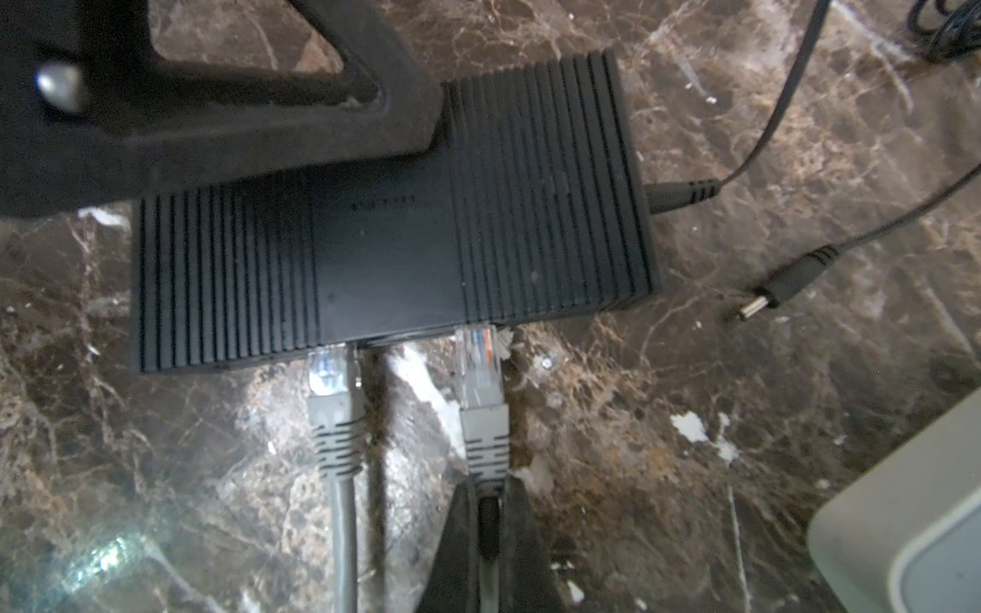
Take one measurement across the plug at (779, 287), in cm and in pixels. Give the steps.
Physical span ≈ 3.6 cm
Edge pixels: (739, 317), (836, 246)
Span in the image = sqrt((836 - 739)^2 + (317 - 246)^2) = 120 px
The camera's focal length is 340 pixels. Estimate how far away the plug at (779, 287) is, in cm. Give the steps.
Distance = focal length * physical span / span in the image = 340 * 3.6 / 120 = 10.2 cm
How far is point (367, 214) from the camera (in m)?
0.09
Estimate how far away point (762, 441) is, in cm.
10.5
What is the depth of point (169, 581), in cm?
10.8
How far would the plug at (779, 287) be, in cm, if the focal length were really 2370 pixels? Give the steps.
Distance = focal length * physical span / span in the image = 2370 * 3.6 / 120 = 71.1 cm
